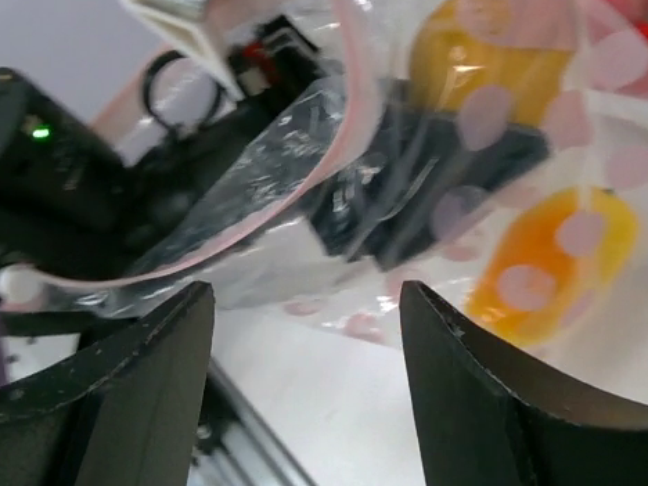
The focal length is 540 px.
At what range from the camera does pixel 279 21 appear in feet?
0.639

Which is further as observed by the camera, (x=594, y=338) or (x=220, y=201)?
(x=594, y=338)

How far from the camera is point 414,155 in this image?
0.210 metres

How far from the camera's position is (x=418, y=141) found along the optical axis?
0.208 metres

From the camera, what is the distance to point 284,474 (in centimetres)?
48.9

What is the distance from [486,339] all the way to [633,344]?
1.015ft

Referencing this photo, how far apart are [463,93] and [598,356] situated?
24.5cm

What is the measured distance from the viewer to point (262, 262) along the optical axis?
235 millimetres

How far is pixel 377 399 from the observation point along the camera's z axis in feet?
1.502

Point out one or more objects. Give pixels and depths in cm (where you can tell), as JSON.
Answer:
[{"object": "orange fruit", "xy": [555, 254]}, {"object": "yellow fruit", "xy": [486, 46], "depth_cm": 20.9}]

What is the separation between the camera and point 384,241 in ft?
0.715

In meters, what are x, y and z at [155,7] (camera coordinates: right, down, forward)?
(-0.060, -0.084, 0.189)

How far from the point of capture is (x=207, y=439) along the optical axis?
55.2cm

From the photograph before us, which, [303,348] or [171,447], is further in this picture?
[303,348]

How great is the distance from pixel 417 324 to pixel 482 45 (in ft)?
0.430

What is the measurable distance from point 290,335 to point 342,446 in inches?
4.80

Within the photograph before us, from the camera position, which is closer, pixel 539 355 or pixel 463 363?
pixel 463 363

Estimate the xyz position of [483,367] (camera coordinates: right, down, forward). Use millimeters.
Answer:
(26, 21, 91)
